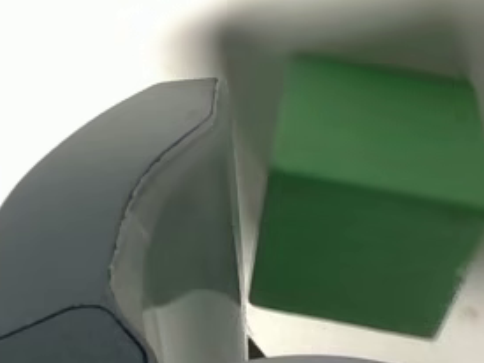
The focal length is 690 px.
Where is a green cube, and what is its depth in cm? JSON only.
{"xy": [377, 214], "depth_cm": 11.7}
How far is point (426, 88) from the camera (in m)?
0.141
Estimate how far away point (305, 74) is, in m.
0.143
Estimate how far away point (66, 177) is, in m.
0.093
